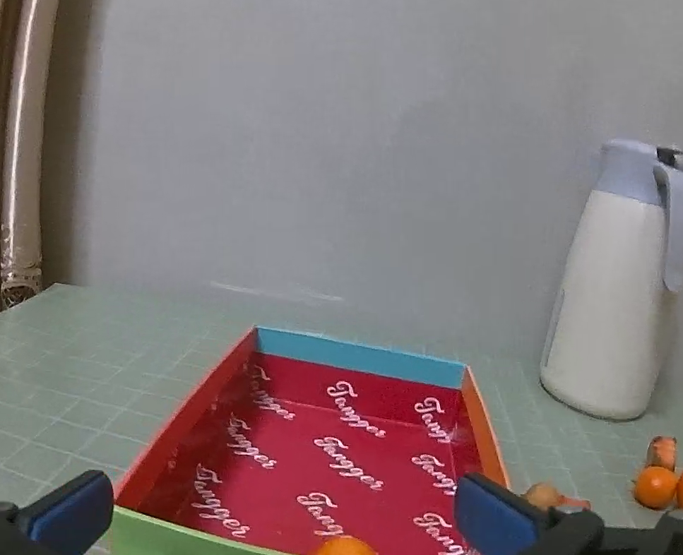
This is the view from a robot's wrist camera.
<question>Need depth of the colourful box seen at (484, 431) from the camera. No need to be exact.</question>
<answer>I'd estimate 0.29 m.</answer>
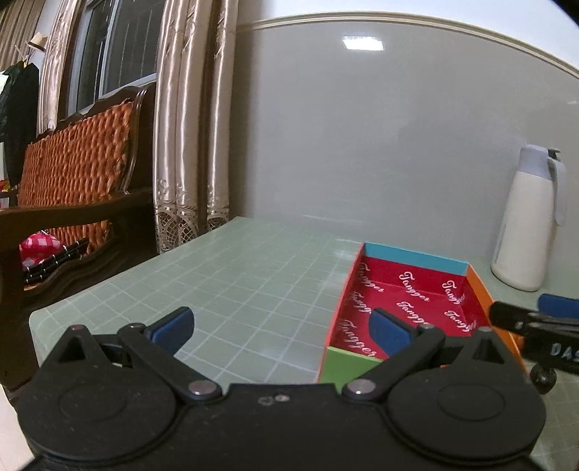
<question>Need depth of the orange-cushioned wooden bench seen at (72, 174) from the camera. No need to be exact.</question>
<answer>I'd estimate 0.77 m.</answer>
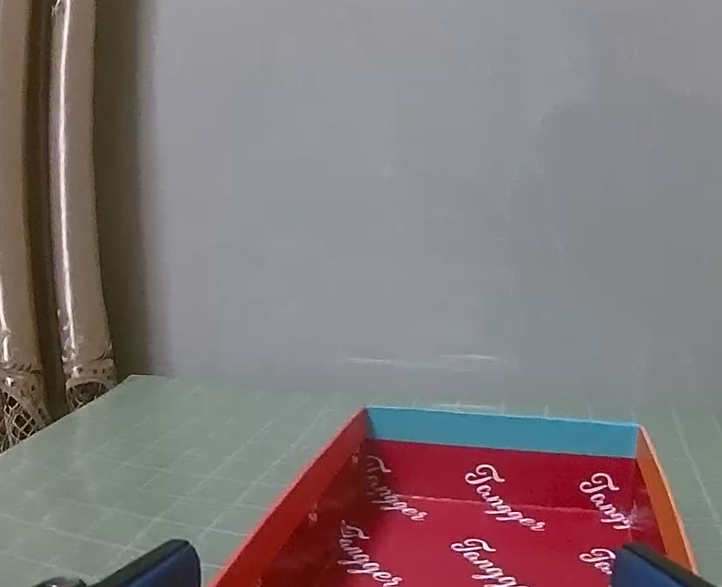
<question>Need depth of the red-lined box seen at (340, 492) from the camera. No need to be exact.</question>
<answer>I'd estimate 0.33 m.</answer>
